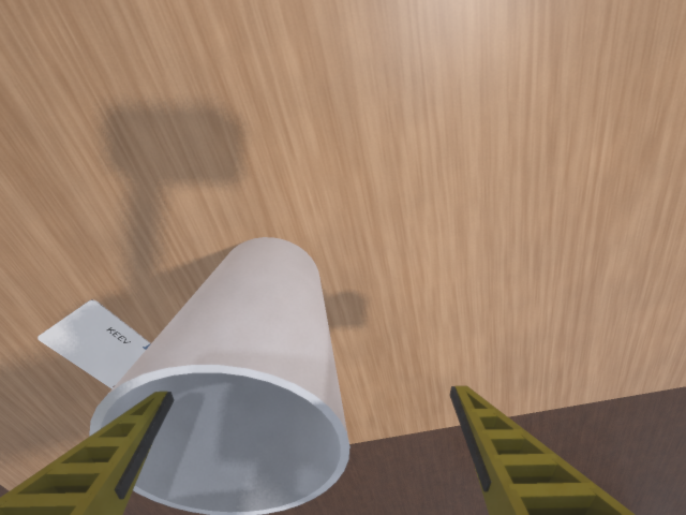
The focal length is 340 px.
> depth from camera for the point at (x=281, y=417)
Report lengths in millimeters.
158 millimeters.
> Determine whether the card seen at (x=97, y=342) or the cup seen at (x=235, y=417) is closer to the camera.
The cup.
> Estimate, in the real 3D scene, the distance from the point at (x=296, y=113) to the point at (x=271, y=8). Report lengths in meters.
0.040 meters.
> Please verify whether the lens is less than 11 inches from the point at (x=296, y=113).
Yes.
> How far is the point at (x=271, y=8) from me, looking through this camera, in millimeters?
137 millimeters.
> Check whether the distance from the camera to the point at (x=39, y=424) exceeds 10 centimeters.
Yes.
